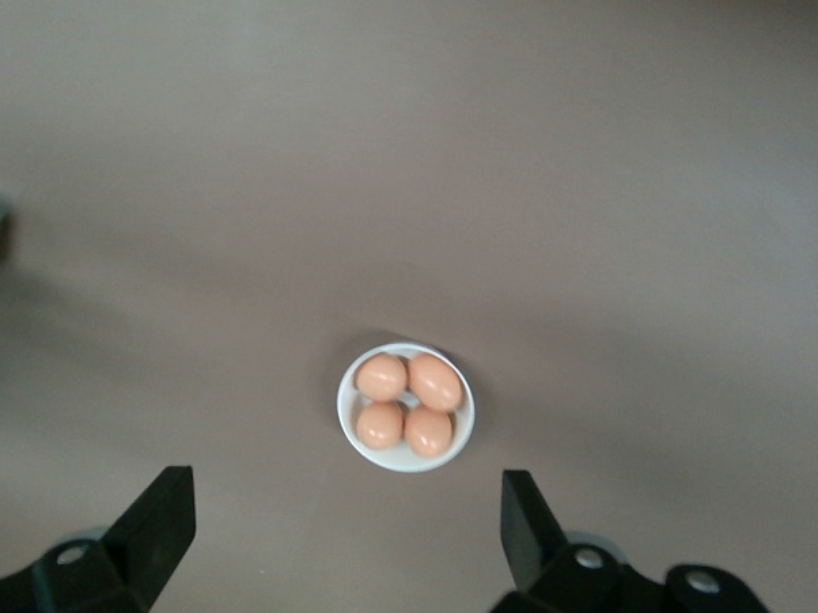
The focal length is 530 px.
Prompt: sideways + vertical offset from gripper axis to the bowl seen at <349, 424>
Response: Left: 19 mm and down: 95 mm.

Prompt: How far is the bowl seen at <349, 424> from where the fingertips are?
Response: Approx. 308 mm.

